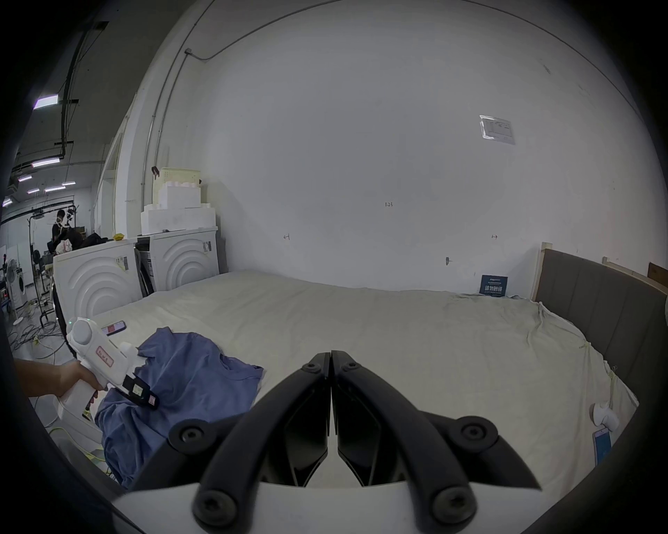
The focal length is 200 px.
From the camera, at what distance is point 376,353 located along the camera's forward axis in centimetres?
51.1

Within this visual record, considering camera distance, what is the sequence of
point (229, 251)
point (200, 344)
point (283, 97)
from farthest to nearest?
point (229, 251)
point (283, 97)
point (200, 344)

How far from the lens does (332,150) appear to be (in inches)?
41.33

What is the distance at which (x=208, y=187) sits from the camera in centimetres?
146.3

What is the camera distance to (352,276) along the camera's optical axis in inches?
46.00

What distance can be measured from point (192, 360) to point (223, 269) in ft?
4.315

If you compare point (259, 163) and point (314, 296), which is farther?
point (259, 163)

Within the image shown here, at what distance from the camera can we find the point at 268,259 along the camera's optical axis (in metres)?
1.362

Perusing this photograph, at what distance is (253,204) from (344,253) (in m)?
0.769

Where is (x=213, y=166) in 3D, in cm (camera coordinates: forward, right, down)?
(140.0, -107.9, -90.6)

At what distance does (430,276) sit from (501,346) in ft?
1.976

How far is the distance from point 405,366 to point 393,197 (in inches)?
33.53

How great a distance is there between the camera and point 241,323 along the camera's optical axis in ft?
2.104

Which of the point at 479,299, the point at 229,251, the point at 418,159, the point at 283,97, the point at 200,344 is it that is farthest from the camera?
the point at 229,251

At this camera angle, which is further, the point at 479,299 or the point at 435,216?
the point at 435,216

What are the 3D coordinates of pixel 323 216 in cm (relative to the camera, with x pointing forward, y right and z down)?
(115.7, -6.9, -30.8)

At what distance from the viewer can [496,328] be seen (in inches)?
21.63

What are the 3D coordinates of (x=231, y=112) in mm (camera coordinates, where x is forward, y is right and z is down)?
(1224, -901, -1354)

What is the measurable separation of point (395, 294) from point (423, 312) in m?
0.226

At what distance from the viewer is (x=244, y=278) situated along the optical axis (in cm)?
117.2

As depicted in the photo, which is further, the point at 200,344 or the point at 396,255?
the point at 396,255

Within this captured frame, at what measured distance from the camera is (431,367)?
1.406ft

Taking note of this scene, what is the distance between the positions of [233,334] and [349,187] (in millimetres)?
934
